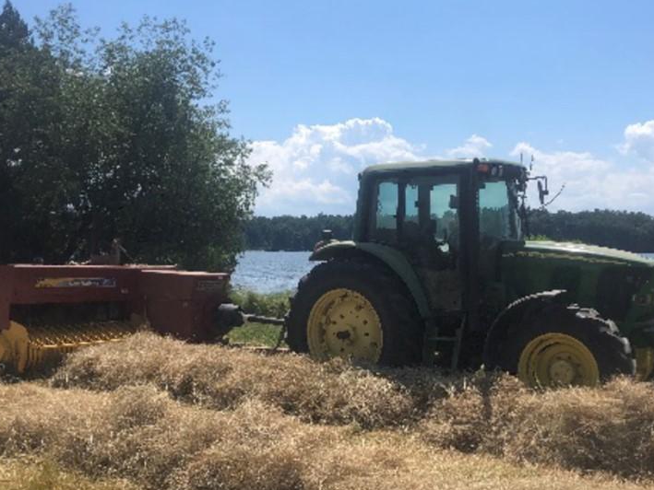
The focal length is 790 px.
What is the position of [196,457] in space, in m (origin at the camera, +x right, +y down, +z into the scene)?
(-0.76, 1.24, 4.64)

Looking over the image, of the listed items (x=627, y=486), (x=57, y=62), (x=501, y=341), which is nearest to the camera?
(x=627, y=486)

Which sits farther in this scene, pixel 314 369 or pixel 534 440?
pixel 314 369

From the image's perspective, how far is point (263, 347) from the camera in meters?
8.17

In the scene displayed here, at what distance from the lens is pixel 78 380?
725 centimetres

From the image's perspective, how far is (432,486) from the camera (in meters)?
4.07

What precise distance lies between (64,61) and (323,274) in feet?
64.5

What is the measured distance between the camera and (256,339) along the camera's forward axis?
12287 millimetres

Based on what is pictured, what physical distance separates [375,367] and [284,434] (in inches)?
74.8

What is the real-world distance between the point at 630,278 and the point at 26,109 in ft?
68.3

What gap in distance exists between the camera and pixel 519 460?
16.0 ft

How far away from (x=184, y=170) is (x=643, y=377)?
17452 mm

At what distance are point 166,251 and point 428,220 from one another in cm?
1624

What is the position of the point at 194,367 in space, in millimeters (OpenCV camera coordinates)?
(-1135, 1054, 6809)

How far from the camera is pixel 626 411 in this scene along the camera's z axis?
4.96 m

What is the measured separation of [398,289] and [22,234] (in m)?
22.8

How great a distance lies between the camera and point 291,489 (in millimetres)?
4238

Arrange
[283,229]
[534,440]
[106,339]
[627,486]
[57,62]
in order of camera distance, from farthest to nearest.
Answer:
1. [57,62]
2. [283,229]
3. [106,339]
4. [534,440]
5. [627,486]

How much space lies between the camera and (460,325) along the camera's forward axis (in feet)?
23.0

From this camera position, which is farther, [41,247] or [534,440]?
[41,247]

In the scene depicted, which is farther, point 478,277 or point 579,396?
point 478,277

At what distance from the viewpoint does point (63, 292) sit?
27.5 feet

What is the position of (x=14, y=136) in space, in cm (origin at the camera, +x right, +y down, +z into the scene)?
(-925, -321, 2367)
